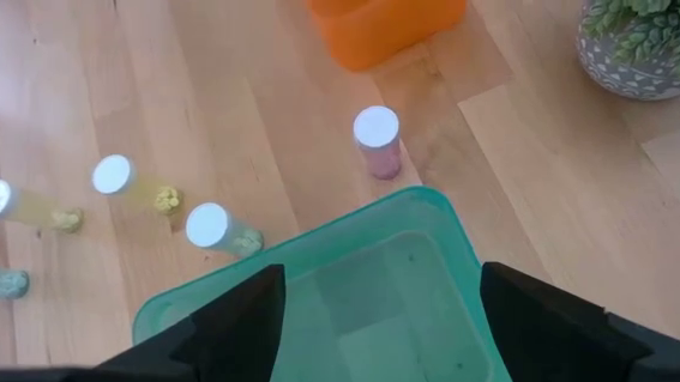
If the gripper moves 80 millimetres in the direction it points, is it still short of the small pink bottle, or not?
Yes

If the gripper moves 50 millimetres in the direction it points, is it still short of the teal bin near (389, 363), or not?
Yes

Could you work out how far sideways the hand needs to shift to line up with the teal bin? No need to be exact. Don't use digits.
Fifteen millimetres to the right

